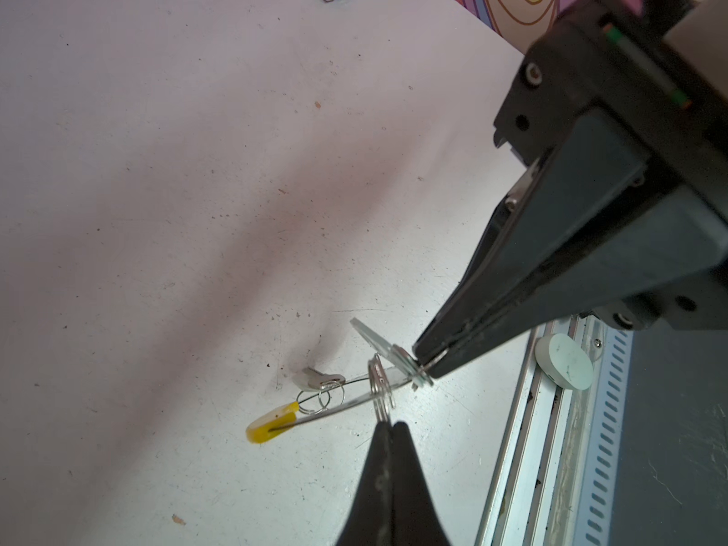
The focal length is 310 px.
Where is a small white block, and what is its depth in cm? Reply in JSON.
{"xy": [562, 359], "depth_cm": 30.7}
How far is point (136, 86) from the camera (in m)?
0.281
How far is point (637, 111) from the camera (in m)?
0.076
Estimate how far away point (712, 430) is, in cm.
36.9
